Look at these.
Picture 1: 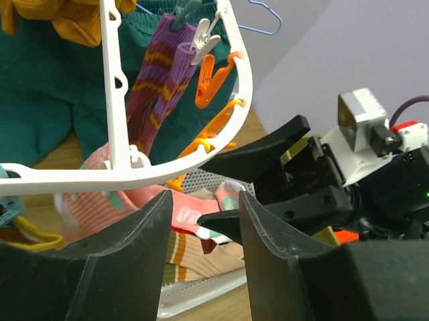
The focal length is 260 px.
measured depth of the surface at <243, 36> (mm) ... 796
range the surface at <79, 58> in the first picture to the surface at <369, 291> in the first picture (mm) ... 498
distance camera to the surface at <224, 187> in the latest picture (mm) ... 684
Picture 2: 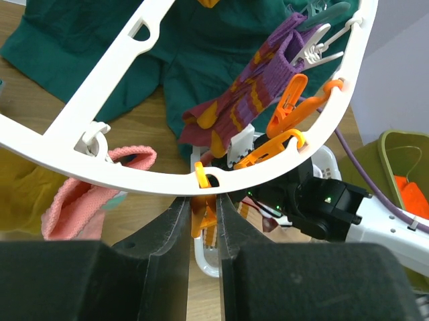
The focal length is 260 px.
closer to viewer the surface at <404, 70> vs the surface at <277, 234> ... surface at <277, 234>
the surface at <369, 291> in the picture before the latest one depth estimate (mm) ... 31
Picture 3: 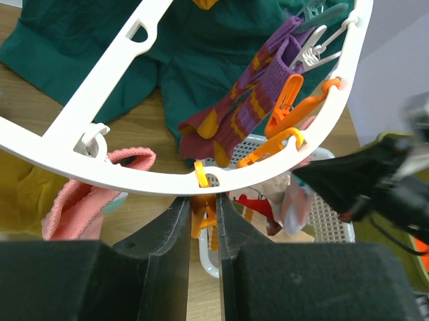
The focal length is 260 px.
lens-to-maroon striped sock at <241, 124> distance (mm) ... 321
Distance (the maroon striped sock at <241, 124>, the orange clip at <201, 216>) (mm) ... 197
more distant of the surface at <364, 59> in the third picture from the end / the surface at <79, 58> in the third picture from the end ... surface at <364, 59> in the third picture from the end
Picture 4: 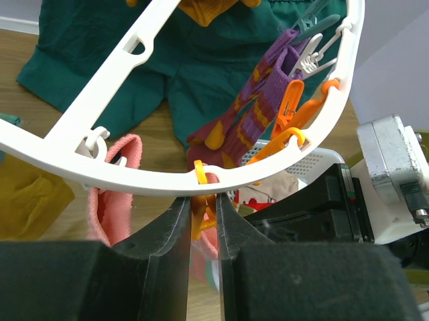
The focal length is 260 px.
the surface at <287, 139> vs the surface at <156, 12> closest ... surface at <156, 12>
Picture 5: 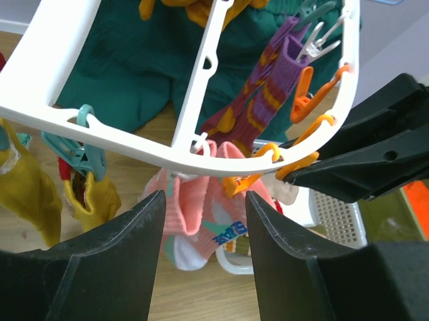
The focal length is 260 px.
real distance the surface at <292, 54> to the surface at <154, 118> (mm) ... 393
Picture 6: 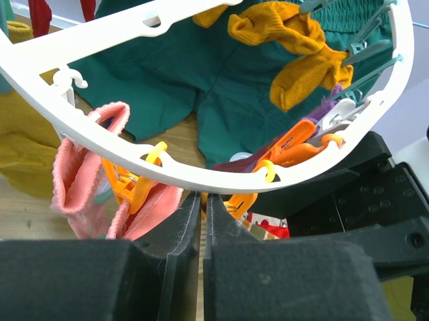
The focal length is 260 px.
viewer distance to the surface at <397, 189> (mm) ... 156
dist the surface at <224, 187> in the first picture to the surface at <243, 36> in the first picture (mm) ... 466
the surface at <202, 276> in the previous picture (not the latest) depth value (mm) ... 513
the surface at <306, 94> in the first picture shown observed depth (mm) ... 913
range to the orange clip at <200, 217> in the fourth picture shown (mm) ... 144
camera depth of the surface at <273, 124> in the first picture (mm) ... 1027
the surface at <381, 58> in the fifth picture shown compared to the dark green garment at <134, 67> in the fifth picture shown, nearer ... dark green garment at <134, 67> in the fifth picture shown
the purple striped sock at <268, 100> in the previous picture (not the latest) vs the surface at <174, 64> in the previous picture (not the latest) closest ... purple striped sock at <268, 100> in the previous picture (not the latest)
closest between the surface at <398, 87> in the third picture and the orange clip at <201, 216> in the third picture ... orange clip at <201, 216> in the third picture
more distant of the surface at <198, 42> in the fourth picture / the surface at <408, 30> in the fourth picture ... surface at <408, 30> in the fourth picture
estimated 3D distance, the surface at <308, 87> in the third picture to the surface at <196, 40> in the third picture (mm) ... 208
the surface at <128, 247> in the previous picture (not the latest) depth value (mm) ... 87
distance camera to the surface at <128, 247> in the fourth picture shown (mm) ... 73
